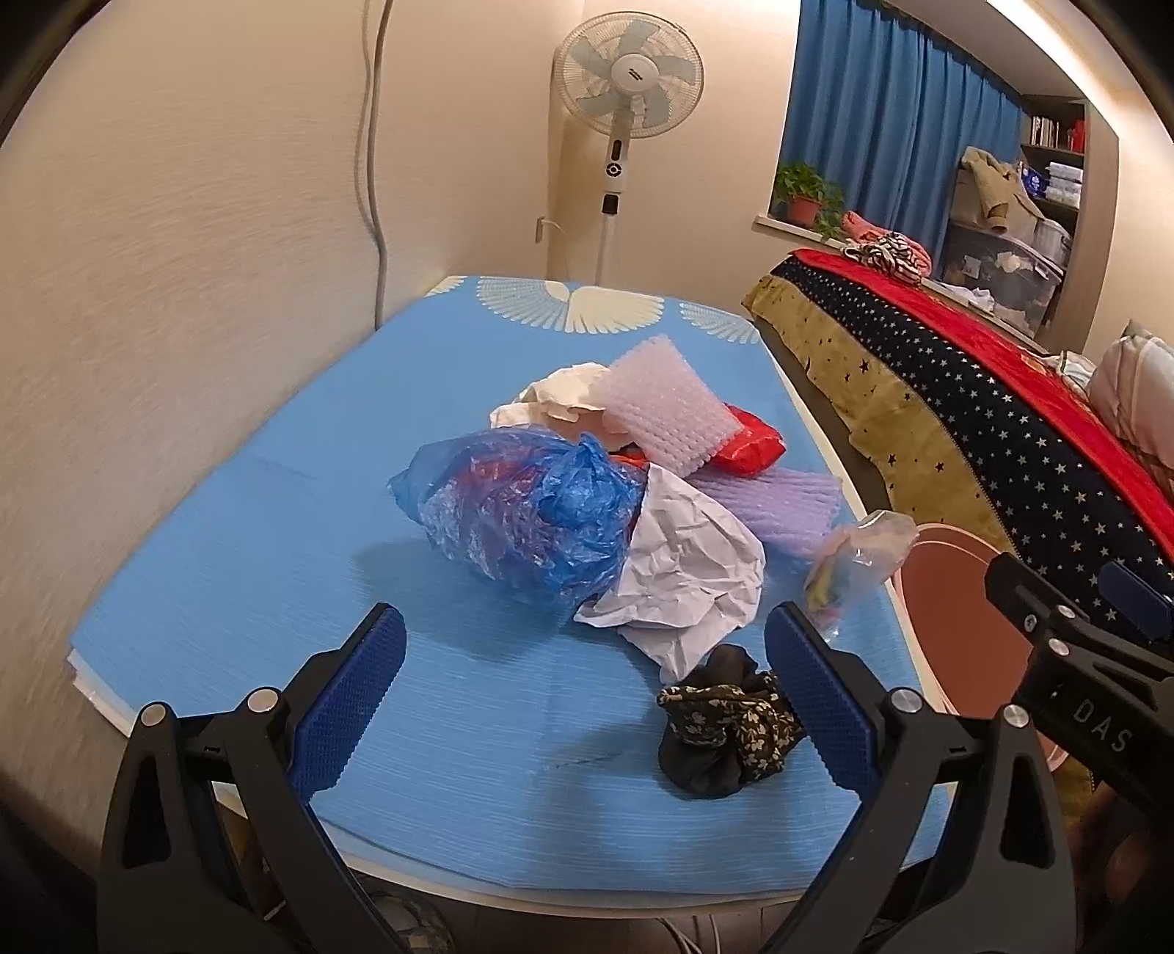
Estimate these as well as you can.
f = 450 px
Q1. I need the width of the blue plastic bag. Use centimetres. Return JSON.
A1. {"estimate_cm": 9.4}

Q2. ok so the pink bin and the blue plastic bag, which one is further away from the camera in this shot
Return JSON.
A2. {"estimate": "pink bin"}

